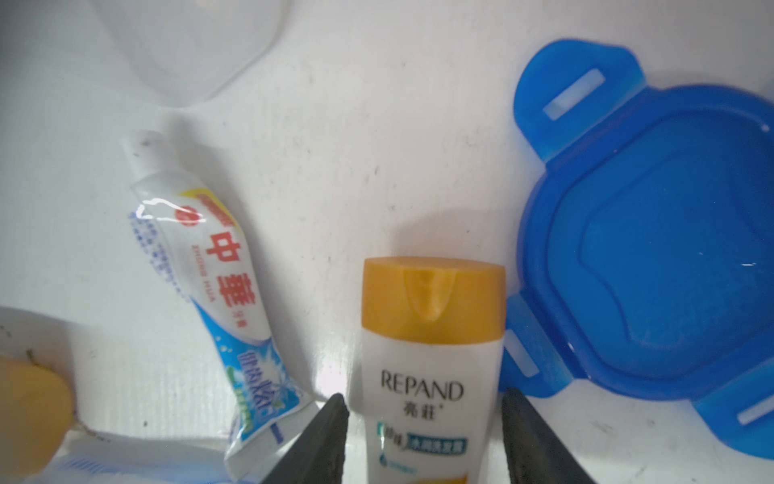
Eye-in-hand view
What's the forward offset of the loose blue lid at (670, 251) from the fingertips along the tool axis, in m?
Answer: Approx. 0.008 m.
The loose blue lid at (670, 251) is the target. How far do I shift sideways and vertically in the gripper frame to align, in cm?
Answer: Right 7.5 cm / up 5.4 cm.
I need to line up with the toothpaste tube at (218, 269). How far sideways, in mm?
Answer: Left 62 mm.
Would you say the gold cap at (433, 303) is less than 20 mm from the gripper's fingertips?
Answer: No.
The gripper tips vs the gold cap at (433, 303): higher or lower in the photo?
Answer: Lower.
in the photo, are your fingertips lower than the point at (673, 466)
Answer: No.
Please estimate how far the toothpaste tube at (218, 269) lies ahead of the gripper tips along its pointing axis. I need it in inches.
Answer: Approx. 0.5 in.
